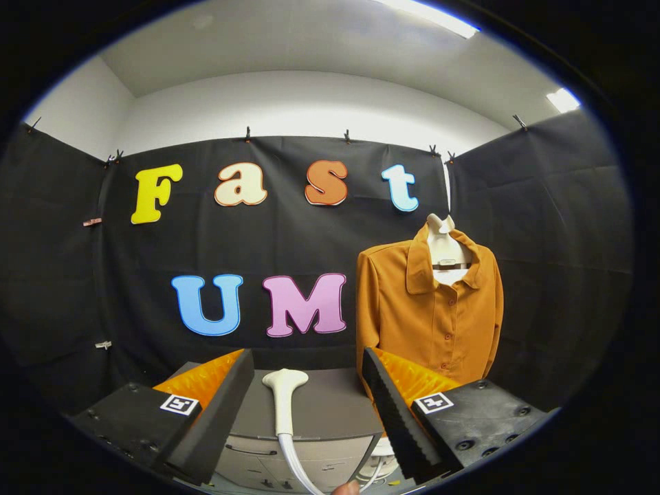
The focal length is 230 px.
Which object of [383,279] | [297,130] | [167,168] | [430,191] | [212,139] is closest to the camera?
[383,279]

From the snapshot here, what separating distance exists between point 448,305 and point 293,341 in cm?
68.9

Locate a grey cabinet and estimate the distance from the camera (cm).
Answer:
(325, 412), 35.9 cm

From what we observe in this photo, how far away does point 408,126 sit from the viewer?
118.8 centimetres

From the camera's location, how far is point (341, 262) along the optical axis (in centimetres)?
97.4

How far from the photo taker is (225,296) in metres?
0.834

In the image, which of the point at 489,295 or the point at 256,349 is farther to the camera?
the point at 256,349

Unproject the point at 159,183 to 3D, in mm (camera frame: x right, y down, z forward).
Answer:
(-773, -352, 777)

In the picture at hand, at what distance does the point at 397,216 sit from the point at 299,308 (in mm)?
680

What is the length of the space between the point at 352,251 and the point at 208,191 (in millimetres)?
704

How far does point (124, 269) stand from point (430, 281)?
116.3 centimetres

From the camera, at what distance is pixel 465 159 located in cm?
106.4

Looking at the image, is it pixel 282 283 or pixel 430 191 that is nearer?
pixel 282 283

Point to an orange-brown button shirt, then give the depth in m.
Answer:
(426, 309), 0.443 m

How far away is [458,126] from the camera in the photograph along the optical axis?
130.1 cm

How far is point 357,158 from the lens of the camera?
105.2cm

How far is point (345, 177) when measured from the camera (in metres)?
1.026

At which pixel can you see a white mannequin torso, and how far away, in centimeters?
(445,251), 48.3 centimeters

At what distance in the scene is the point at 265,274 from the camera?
35.09 inches

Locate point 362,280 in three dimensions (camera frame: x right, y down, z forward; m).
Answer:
(0.070, 0.080, 0.468)
